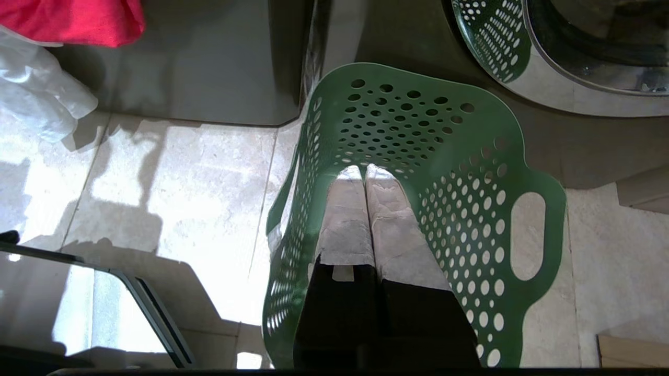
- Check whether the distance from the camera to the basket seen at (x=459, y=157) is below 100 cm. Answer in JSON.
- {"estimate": true}
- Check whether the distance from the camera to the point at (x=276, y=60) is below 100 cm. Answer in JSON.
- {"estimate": true}
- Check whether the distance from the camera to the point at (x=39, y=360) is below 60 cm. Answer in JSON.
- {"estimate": true}
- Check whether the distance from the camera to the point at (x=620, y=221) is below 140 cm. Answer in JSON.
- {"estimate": true}
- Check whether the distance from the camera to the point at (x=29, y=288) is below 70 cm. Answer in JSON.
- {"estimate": true}
